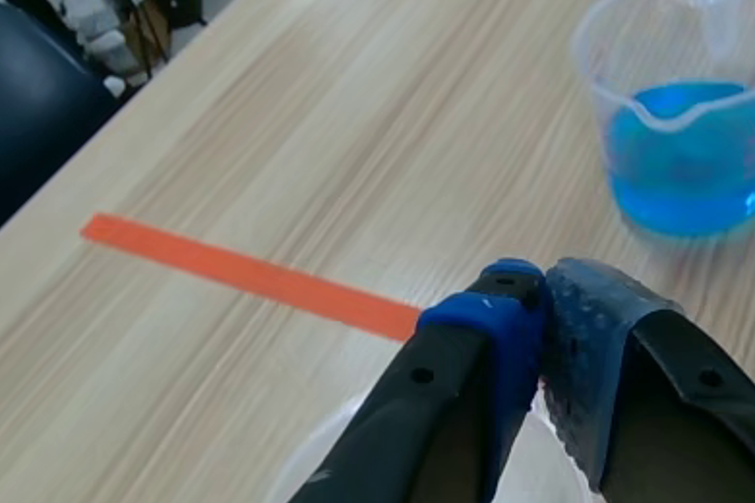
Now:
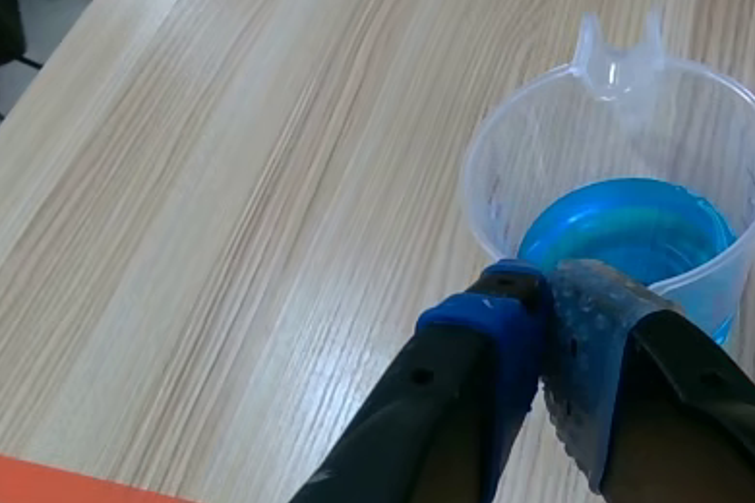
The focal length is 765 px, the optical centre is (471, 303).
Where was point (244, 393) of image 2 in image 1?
[377, 215]
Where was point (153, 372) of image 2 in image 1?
[309, 195]
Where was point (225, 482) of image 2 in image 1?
[353, 270]
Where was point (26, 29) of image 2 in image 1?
[204, 1]
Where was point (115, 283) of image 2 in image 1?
[287, 134]
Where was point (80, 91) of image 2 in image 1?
[277, 2]
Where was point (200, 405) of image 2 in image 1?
[341, 219]
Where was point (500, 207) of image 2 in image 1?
[599, 75]
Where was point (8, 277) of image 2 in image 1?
[206, 123]
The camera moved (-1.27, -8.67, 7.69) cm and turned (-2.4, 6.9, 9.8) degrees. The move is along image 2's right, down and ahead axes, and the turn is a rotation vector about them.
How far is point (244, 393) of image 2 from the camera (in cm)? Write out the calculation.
Same point in image 1: (377, 215)
Lens distortion: small
With the camera's turn undone = (377, 215) rotated by (2.4, -6.9, -9.8) degrees = (264, 206)
Shift in y = 206 - 393 = -187 px
Pixels from centre = 206 - 303 = -97 px
Depth = (focal length * move down - pixels from centre * move ahead) / shift = (765 * (-8.67) - (-97) * 7.69) / (-187) = (-6632.55 - (-745.93)) / (-187) = -5886.62 / (-187) = 31.5 cm
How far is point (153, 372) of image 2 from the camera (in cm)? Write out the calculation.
Same point in image 1: (309, 195)
Lens distortion: small
With the camera's turn undone = (309, 195) rotated by (2.4, -6.9, -9.8) degrees = (189, 196)
Shift in y = 196 - 372 = -176 px
Pixels from centre = 196 - 303 = -107 px
Depth = (focal length * move down - pixels from centre * move ahead) / shift = (765 * (-8.67) - (-107) * 7.69) / (-176) = (-6632.55 - (-822.83)) / (-176) = -5809.72 / (-176) = 33.0 cm
